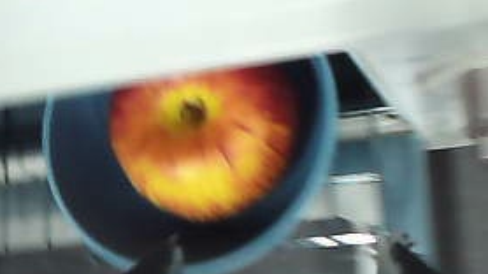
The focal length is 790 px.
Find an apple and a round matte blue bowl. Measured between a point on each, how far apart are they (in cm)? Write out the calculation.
Apple: at (204, 141), depth ≈ 28.1 cm
Round matte blue bowl: at (122, 225), depth ≈ 30.7 cm
Gap in the image plane ≈ 4.8 cm
Depth gap = 30.7 - 28.1 = 2.6 cm
Total distance = √(gap in the image plane² + depth gap²) = √(4.8² + 2.6²) = 5.5 cm
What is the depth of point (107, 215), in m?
0.308
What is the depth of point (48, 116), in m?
0.309
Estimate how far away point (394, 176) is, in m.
0.365
